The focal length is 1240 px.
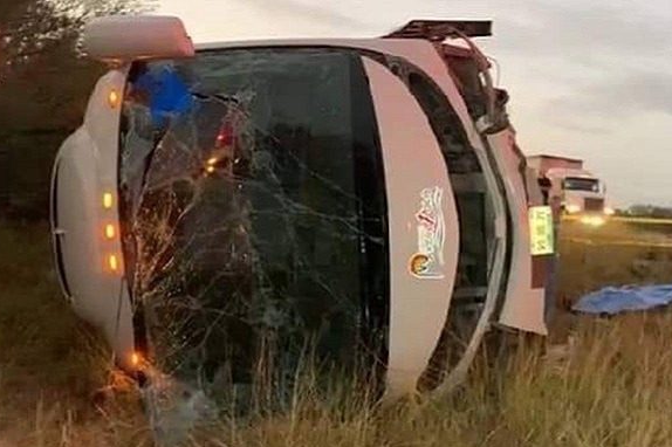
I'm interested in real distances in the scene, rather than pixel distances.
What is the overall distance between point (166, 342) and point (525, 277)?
1.47 m

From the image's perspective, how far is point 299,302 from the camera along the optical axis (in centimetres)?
474

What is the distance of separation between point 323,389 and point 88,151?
4.49 ft

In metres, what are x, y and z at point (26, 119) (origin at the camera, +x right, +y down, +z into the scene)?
(-2.23, -0.75, 8.99)

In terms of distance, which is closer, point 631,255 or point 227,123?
point 227,123

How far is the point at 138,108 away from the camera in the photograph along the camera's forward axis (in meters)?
5.01

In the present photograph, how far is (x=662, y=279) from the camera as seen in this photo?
1053 centimetres

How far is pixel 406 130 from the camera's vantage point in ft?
15.9

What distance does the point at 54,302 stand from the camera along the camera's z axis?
6916 millimetres

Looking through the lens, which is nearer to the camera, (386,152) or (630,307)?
(386,152)

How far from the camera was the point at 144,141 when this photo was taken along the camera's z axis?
493cm

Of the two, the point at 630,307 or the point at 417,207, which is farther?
the point at 630,307

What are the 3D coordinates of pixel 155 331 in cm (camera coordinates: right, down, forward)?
(-69, 41, 475)

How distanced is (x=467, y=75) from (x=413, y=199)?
1.03 metres

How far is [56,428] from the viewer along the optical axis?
473cm

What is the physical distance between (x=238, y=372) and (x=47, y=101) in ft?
17.0

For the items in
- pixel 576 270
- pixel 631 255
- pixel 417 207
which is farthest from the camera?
pixel 631 255

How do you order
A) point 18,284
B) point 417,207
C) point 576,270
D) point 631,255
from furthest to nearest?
point 631,255
point 576,270
point 18,284
point 417,207

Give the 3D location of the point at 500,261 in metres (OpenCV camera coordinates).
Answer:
(0.66, 0.15, 4.99)

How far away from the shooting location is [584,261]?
10336 mm

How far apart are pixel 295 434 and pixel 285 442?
59 millimetres

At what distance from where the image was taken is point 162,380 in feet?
15.5

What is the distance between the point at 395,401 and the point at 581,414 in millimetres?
719
